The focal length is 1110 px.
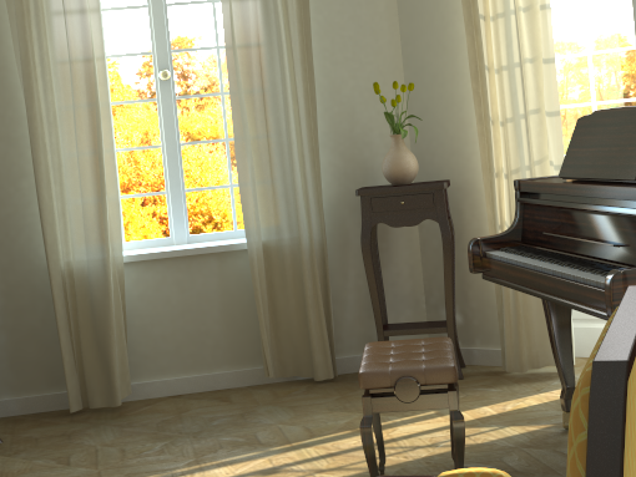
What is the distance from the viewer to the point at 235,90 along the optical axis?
636 cm

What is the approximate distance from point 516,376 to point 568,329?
47.5 inches

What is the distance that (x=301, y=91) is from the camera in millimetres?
6454

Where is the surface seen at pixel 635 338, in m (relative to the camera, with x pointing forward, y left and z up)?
(1.67, -0.47, -0.15)

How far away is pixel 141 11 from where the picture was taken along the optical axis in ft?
22.1

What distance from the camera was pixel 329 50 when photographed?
6.63 m

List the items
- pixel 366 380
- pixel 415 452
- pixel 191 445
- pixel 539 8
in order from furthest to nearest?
pixel 539 8 > pixel 191 445 > pixel 415 452 > pixel 366 380

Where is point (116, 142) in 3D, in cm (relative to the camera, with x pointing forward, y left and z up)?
(676, 124, 59)

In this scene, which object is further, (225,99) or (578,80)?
(225,99)

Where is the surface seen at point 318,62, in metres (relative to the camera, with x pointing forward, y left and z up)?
(6.62, 0.00, 1.06)

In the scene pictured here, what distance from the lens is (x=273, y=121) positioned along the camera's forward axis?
642 centimetres

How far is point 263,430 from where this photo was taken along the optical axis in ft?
18.4

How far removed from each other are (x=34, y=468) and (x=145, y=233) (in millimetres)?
1928

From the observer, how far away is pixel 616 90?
630 cm

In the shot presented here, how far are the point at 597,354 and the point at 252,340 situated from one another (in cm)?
518

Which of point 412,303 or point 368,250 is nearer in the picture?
point 368,250

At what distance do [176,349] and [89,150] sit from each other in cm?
130

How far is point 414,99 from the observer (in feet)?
22.0

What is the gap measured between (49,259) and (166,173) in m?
0.99

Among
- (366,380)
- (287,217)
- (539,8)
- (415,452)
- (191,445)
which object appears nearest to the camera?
(366,380)

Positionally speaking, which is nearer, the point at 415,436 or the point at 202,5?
the point at 415,436

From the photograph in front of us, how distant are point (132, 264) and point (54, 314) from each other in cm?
54

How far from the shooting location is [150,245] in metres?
6.82
